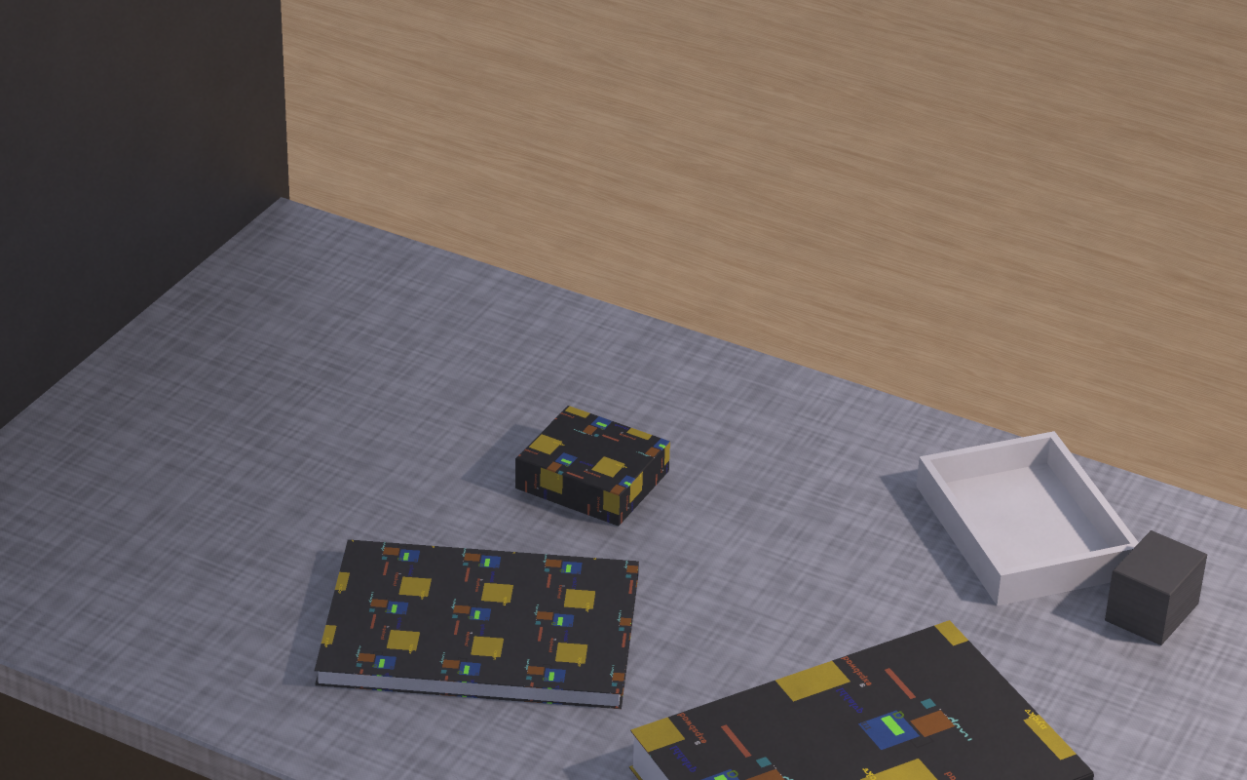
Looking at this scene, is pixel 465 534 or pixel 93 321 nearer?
pixel 465 534

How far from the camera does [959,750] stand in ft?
6.15

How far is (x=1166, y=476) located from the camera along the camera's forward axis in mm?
3610

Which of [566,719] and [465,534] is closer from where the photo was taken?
[566,719]

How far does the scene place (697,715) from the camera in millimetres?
1896

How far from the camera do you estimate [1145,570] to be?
2.00m

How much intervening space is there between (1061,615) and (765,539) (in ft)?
0.69

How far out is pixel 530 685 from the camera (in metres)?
1.94

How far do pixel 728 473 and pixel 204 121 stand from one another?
1.629 ft

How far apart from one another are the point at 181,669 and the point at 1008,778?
54.1 centimetres

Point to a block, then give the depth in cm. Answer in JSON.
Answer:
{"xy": [1155, 587], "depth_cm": 199.1}

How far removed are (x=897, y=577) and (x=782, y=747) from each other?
9.02 inches

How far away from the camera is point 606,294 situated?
12.774 feet

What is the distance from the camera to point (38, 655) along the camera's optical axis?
197.3 cm

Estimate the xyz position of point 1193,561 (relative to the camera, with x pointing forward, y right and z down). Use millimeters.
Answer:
(2015, 382, 115)

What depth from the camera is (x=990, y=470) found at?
2.15m

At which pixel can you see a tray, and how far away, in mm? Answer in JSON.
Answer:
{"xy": [1025, 517], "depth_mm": 2116}

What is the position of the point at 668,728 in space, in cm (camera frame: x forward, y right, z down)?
(188.4, 2.8, 21.2)

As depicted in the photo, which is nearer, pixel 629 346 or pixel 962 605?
pixel 962 605
